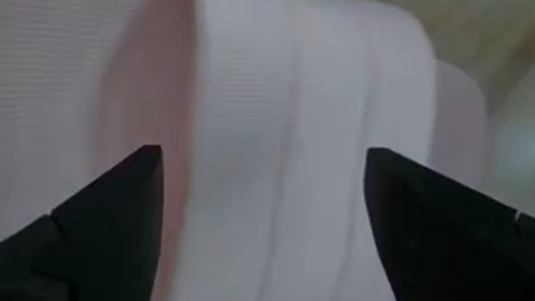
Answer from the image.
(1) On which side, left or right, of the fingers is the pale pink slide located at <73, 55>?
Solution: left
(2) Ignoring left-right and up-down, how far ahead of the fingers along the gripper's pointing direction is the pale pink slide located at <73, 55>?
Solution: 36 mm
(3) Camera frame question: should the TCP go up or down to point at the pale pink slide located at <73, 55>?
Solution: up
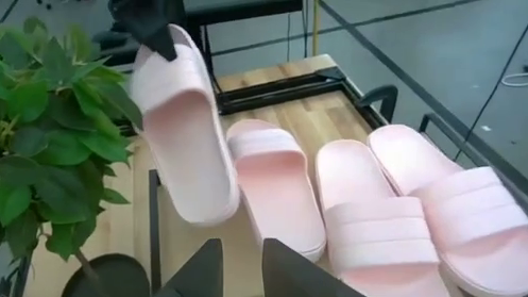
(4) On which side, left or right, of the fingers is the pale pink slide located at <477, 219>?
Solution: right
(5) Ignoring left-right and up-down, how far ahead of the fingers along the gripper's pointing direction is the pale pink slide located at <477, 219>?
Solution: 215 mm
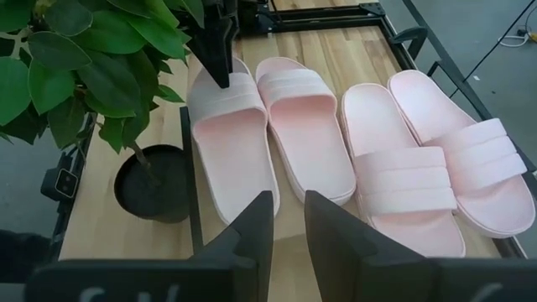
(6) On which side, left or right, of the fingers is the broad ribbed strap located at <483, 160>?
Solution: right
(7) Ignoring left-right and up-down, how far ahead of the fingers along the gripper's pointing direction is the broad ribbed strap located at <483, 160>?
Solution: 190 mm
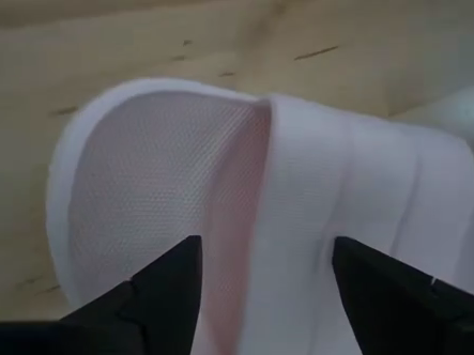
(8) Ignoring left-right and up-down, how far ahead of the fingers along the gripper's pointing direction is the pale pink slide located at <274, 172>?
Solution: 15 mm
